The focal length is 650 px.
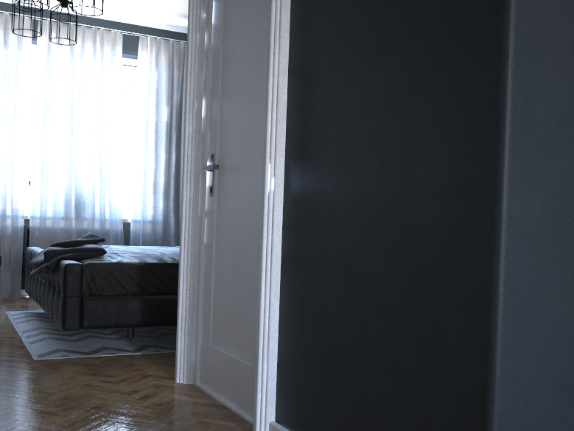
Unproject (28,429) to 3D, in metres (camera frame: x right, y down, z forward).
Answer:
(-1.01, 0.83, 2.49)

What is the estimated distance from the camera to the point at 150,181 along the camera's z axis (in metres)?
6.95

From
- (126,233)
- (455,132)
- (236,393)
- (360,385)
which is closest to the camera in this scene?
(455,132)

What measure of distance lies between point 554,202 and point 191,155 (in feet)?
6.83

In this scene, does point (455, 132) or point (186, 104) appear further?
point (186, 104)

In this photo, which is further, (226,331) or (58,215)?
(58,215)

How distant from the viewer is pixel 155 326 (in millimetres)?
4096

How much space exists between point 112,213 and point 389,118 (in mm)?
5194

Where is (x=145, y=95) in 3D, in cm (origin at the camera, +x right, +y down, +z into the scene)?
(-150, -127, 692)

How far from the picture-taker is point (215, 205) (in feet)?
10.5

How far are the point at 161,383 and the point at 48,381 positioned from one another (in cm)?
57

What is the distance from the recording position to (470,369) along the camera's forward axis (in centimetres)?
161

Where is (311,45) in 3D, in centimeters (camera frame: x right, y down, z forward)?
(9, -61, 237)

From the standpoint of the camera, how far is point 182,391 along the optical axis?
3167 millimetres

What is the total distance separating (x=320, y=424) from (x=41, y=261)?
2678 millimetres

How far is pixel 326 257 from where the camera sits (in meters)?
2.22

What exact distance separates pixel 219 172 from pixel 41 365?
154cm

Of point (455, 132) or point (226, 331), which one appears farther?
point (226, 331)

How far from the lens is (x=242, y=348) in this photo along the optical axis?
287cm

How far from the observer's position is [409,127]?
1.86 m

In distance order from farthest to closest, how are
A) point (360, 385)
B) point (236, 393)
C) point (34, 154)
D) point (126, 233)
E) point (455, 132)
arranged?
point (126, 233) → point (34, 154) → point (236, 393) → point (360, 385) → point (455, 132)

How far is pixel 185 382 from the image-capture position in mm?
3326

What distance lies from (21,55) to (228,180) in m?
4.19
